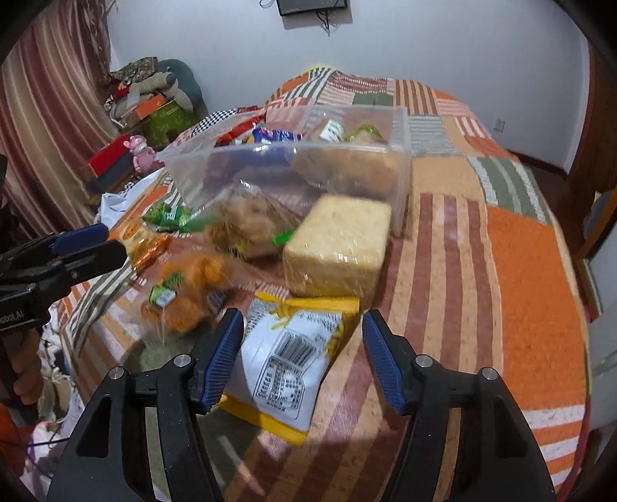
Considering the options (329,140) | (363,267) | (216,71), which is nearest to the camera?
(363,267)

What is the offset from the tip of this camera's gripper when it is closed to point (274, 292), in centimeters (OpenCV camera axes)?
(-1.9, -1.3, 2.7)

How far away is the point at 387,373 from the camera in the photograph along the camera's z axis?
75mm

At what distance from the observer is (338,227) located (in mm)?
147

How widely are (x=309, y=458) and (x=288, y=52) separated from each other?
5.609 feet

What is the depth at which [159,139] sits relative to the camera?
1.238 meters

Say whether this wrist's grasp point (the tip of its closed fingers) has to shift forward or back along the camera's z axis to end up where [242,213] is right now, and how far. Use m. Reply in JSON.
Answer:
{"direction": "forward", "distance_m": 0.033}

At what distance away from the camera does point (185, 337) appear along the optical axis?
13.8cm

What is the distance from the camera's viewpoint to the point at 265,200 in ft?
0.558

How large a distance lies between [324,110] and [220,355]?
294 millimetres

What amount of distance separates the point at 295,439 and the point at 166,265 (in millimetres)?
137

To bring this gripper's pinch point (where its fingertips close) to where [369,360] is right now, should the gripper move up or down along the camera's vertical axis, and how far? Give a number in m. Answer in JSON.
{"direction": "down", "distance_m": 0.019}

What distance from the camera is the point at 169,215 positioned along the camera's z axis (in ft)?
0.781

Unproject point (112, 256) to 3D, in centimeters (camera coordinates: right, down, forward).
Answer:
(-11.7, 0.0, 11.3)

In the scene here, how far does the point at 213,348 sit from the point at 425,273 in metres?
0.141

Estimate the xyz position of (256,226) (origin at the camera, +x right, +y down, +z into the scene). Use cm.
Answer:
(-3.1, -2.1, 16.3)

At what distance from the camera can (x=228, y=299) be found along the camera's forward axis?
159mm

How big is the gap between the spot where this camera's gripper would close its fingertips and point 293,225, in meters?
0.075

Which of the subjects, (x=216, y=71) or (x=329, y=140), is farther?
(x=216, y=71)

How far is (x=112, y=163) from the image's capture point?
81.1cm

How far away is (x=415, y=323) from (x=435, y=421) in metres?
0.088

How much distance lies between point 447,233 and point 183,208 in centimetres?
28.2

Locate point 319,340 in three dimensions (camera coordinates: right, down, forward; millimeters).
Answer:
(9, 39, 106)

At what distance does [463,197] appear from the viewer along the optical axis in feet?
0.605

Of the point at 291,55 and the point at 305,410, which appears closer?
the point at 305,410

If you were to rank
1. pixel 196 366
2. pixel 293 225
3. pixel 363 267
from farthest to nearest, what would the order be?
pixel 293 225 > pixel 363 267 > pixel 196 366

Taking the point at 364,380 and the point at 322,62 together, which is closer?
the point at 364,380
